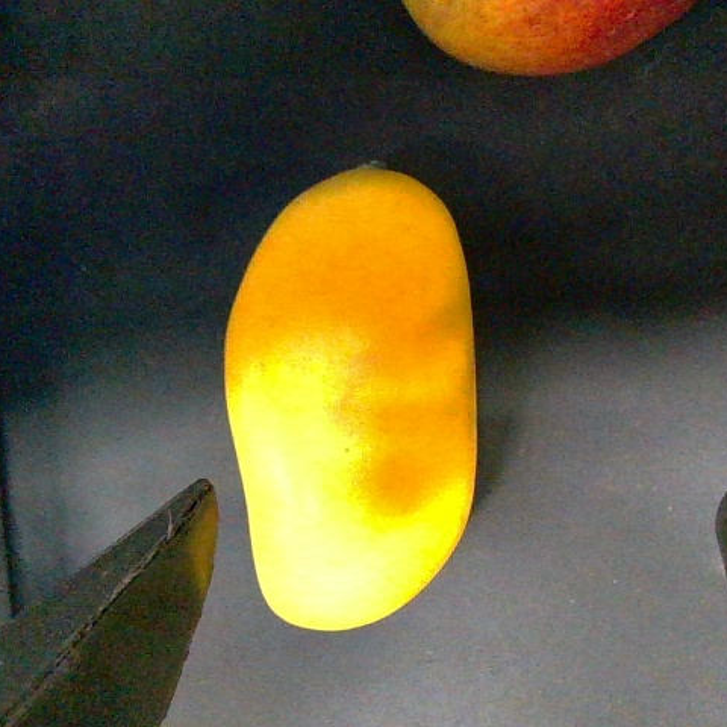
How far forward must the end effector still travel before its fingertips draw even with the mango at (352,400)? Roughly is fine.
Looks like 3 cm.

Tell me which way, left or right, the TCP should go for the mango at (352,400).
Pretty sure it's left.

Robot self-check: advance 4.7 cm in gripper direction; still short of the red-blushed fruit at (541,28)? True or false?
true

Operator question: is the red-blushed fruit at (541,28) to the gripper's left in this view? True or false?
false

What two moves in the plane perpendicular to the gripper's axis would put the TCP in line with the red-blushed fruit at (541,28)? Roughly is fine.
It's 2 cm right and 7 cm up in the gripper's frame.

